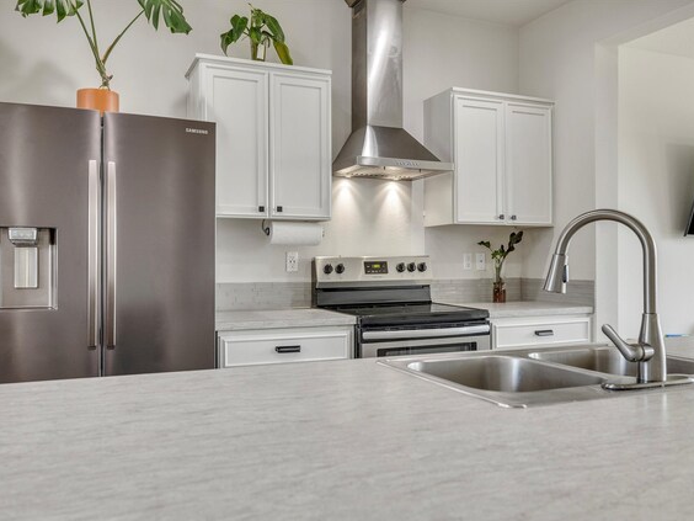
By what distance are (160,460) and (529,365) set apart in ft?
3.78

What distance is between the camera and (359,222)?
390 centimetres

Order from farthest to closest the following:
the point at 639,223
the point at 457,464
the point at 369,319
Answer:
the point at 369,319 > the point at 639,223 > the point at 457,464

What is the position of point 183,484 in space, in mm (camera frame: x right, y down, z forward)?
(-195, 268, 707)

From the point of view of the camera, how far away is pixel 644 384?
4.18 feet

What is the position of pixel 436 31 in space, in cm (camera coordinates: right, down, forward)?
(62, -160, 417)

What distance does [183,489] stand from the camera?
69 centimetres

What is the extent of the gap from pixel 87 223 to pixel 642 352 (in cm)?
215

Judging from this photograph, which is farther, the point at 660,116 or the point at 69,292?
the point at 660,116

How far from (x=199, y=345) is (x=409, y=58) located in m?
2.49

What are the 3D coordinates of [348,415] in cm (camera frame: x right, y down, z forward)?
(0, 27, 104)

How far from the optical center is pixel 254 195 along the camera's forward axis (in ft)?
10.6

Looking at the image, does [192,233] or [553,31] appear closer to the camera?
[192,233]

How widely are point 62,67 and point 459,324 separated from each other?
102 inches

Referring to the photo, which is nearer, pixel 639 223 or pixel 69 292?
pixel 639 223

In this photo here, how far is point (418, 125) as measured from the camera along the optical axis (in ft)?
13.4

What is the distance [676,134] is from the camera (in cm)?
438

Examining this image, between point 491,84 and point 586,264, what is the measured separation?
147 centimetres

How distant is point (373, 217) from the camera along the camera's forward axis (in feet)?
12.9

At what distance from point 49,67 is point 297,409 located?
2.89 meters

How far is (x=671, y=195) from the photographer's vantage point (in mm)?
4374

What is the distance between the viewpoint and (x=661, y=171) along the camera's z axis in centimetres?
429

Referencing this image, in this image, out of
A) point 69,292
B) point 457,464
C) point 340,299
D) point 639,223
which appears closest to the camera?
point 457,464
